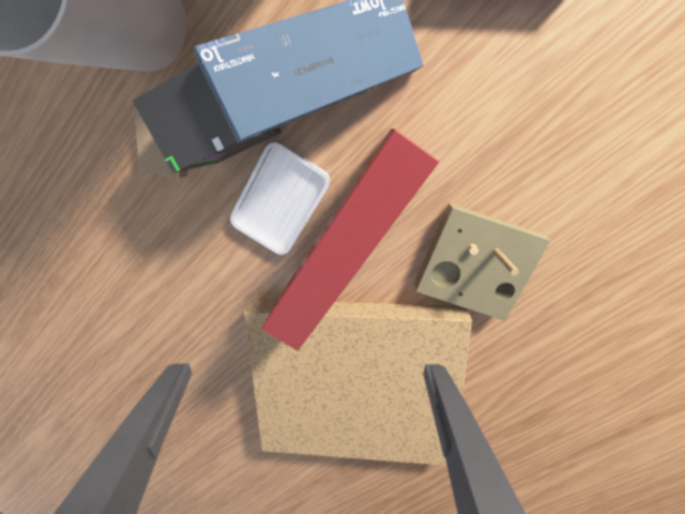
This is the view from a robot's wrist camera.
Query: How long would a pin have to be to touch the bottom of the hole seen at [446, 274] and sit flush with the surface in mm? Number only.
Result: 11
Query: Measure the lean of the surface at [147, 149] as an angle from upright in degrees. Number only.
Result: 90
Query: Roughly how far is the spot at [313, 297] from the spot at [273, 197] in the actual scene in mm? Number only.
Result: 130
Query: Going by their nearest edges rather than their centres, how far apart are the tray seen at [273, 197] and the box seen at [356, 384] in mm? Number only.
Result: 57
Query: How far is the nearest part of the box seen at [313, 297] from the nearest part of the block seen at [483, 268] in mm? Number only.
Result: 49
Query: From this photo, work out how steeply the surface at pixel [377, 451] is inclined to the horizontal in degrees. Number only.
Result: 0
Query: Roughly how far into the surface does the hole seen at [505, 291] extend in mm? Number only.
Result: 17
